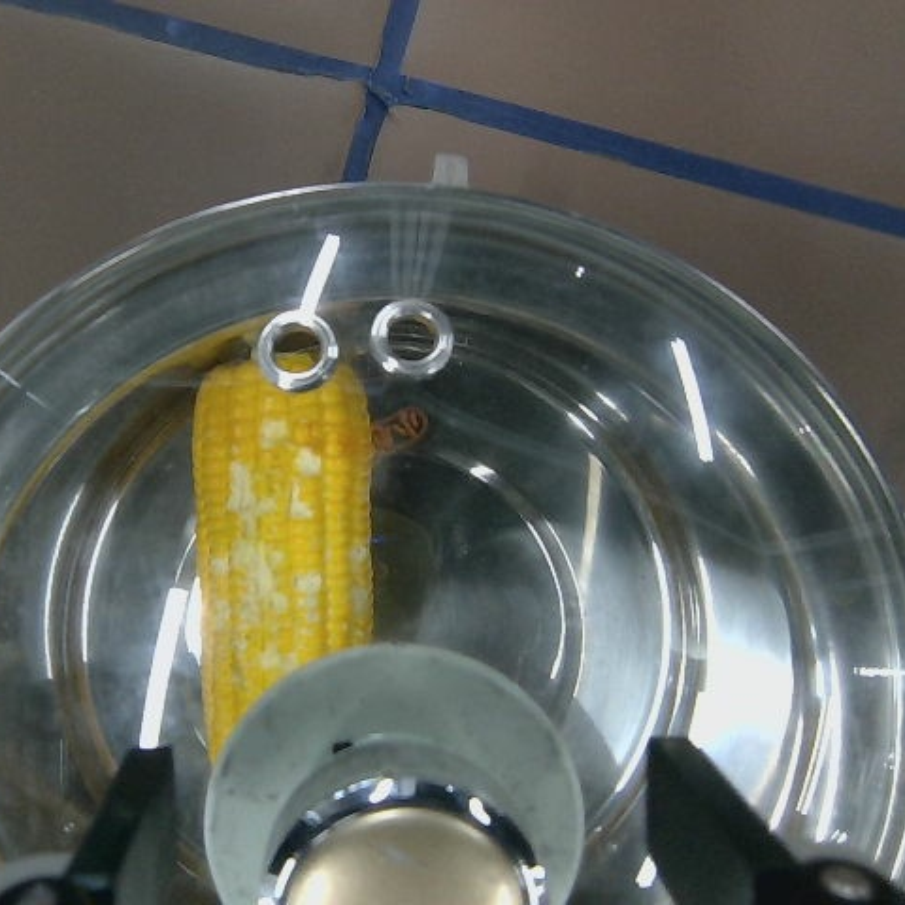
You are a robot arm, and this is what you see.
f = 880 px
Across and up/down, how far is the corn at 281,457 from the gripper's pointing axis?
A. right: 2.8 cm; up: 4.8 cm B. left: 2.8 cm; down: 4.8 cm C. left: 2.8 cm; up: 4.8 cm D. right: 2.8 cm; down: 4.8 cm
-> C
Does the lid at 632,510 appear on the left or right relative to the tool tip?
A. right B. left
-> A
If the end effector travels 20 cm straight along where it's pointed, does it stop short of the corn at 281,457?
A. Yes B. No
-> B
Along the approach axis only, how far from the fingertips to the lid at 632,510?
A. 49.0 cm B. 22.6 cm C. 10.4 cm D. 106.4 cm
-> C
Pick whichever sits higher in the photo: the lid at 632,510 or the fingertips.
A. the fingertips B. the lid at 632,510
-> B
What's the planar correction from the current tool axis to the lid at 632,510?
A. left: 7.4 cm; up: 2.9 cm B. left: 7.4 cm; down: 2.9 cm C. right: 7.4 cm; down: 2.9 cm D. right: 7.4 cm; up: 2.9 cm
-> D
